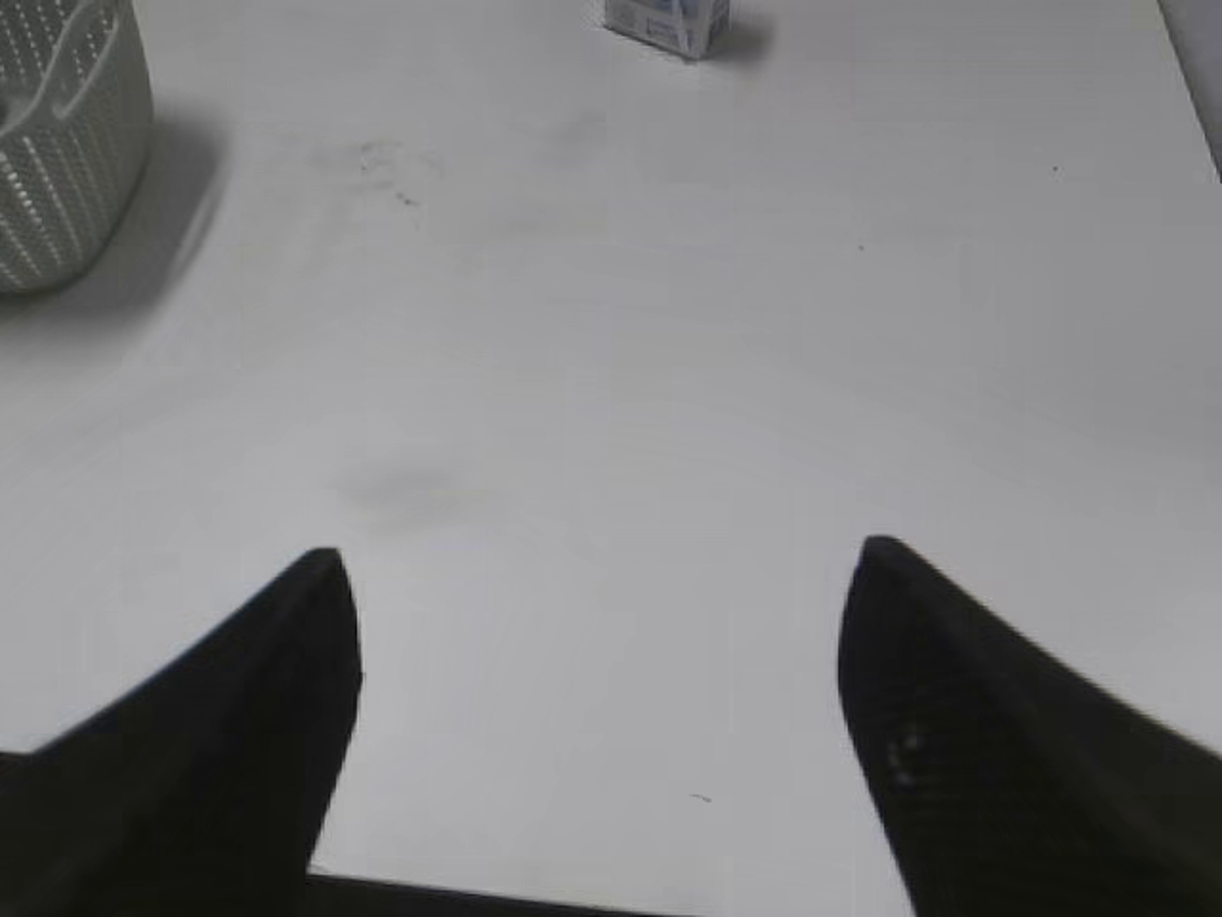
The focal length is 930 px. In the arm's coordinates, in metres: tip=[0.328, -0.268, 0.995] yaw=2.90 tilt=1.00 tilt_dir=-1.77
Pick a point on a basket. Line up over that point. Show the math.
Basket: at (67, 153)
Where the gripper would land: (642, 863)
Offset right in the picture ≈ -0.212 m
Offset up in the picture ≈ 0.247 m
Picture right, in the arm's axes = (cos(yaw), sin(yaw)) = (cos(2.90), sin(2.90)) = (-0.971, 0.239)
Picture up, in the arm's axes = (-sin(yaw), cos(yaw)) = (-0.239, -0.971)
Move = offset right × picture right + offset up × picture up = -0.212 × (-0.971, 0.239) + 0.247 × (-0.239, -0.971) = (0.147, -0.291) m
New position = tip + move = (0.328, -0.268) + (0.147, -0.291) = (0.475, -0.559) m
Length of the move = √(0.147² + (-0.291)²) = 0.326 m
Lined up before the move (within 0.02 m)? 0.326 ≥ 0.02, so no
